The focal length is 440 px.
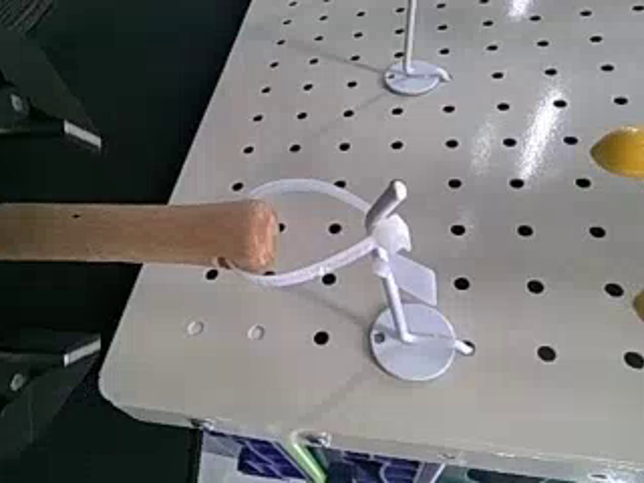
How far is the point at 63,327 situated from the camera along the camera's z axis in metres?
0.226

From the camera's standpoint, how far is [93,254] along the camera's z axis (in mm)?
119

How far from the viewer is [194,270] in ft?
0.699

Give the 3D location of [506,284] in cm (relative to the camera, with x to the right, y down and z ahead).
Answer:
(7.7, 1.8, 19.0)

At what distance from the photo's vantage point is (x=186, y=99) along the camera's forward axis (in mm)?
338

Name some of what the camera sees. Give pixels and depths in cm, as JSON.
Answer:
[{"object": "wooden handle", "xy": [131, 234], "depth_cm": 11.5}, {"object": "white peg hook", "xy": [417, 353], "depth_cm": 17.4}]

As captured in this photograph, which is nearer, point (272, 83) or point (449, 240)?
point (449, 240)

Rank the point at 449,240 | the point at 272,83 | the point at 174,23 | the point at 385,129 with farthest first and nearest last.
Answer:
the point at 174,23 > the point at 272,83 > the point at 385,129 > the point at 449,240

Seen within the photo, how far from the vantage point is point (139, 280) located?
0.214m

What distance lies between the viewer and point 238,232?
0.362ft

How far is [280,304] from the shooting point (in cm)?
19.6

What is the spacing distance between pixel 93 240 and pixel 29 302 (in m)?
0.165

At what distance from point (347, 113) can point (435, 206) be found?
0.295 feet

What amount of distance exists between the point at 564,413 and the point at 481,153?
131 mm

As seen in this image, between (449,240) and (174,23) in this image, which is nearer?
(449,240)

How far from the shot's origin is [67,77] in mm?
382

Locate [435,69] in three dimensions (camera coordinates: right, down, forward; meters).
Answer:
(0.069, -0.106, 0.274)

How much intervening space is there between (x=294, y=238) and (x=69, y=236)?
0.376 ft
